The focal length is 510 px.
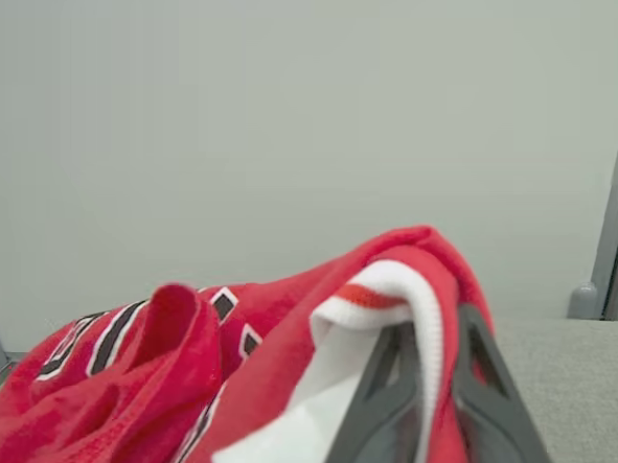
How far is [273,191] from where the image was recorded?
76.1 cm

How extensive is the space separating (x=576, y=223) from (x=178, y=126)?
22.01 inches

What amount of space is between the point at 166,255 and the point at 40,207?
0.605ft

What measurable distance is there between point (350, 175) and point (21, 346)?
0.653 metres

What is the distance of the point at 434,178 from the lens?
2.285 ft

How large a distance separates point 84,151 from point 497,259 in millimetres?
592

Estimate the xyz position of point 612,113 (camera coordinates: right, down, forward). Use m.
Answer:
(0.384, -0.158, 0.604)

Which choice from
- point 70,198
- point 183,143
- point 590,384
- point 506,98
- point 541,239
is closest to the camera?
point 590,384

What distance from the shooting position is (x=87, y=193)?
0.829 m

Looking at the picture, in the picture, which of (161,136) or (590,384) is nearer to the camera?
(590,384)

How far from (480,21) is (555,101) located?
137mm

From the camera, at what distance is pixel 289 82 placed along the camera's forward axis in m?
0.695

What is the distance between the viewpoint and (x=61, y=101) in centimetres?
77.9

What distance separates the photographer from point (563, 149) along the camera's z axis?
637 millimetres

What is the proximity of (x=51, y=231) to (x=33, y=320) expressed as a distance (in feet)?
0.592

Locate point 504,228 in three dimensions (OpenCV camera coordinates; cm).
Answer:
(27.6, -0.7, 69.9)

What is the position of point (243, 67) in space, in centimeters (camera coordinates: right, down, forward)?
(-7.6, -20.3, 70.3)

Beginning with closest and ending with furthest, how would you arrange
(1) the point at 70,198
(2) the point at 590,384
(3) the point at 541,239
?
(2) the point at 590,384
(3) the point at 541,239
(1) the point at 70,198

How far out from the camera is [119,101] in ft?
2.494

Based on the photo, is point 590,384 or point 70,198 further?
point 70,198

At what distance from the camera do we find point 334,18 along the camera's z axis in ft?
2.136

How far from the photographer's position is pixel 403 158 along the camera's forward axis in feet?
2.287

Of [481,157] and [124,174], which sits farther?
[124,174]
